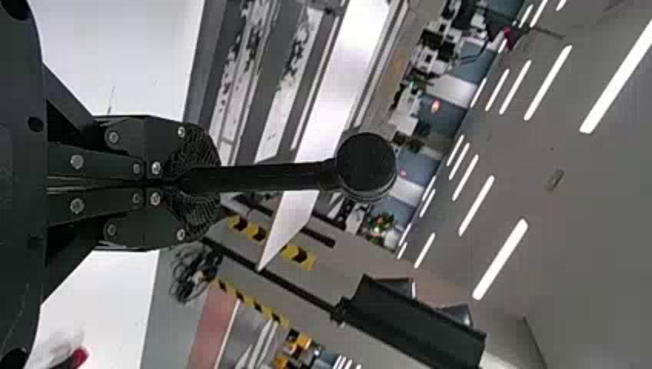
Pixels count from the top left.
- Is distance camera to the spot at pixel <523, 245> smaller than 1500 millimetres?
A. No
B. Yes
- A
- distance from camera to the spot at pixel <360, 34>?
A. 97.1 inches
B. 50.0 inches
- B
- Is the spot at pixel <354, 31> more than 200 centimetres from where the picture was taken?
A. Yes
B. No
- B
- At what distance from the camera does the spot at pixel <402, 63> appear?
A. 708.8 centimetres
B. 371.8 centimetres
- A
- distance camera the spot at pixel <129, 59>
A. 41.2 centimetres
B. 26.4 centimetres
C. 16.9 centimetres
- A
